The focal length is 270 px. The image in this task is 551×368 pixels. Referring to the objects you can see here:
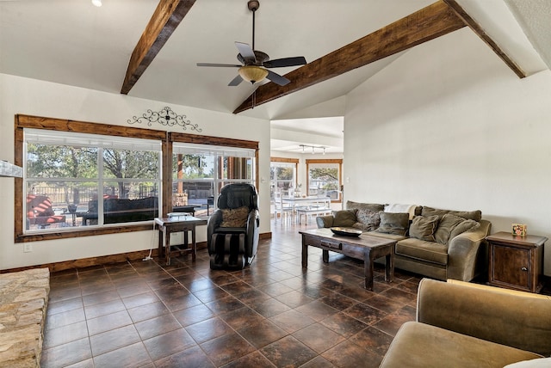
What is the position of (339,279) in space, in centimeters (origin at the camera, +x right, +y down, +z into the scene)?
(83, 124, 354)

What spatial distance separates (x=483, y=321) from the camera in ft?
5.01

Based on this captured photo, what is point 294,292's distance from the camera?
313 centimetres

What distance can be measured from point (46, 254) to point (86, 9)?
3.13 meters

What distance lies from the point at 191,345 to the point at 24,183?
330 cm

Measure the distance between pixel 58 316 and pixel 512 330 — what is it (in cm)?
352

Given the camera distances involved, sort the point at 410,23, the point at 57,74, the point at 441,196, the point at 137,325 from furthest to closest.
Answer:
1. the point at 441,196
2. the point at 57,74
3. the point at 410,23
4. the point at 137,325

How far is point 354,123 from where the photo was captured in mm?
5887

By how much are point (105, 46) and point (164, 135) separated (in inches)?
65.2

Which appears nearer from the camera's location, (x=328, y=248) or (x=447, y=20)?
(x=447, y=20)

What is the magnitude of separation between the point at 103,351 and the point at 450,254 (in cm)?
369

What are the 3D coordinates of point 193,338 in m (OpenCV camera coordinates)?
(-0.67, 1.26, 2.24)

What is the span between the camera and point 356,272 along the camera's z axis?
12.6 feet

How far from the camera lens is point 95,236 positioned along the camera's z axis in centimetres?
411

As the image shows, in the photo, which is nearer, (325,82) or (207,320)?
(207,320)

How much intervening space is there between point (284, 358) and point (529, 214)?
142 inches

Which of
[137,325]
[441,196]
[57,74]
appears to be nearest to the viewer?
[137,325]

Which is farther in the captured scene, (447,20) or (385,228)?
(385,228)

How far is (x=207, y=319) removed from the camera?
8.34 feet

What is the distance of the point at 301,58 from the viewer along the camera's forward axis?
2.72 metres

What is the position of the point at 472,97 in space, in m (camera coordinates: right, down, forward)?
(2.88, -1.27, 4.01)

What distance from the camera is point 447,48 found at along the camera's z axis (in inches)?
170

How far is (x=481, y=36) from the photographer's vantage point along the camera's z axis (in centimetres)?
267
